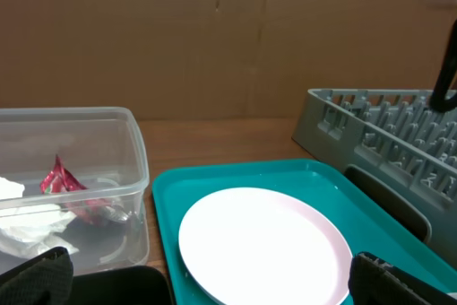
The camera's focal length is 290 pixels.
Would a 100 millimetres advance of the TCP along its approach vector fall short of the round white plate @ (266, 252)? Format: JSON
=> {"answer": true}
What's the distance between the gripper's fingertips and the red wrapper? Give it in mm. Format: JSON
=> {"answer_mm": 314}
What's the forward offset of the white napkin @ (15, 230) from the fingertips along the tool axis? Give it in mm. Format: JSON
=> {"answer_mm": 141}
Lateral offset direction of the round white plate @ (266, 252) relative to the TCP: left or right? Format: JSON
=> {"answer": "right"}
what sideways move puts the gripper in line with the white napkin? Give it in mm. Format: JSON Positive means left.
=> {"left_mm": 183}
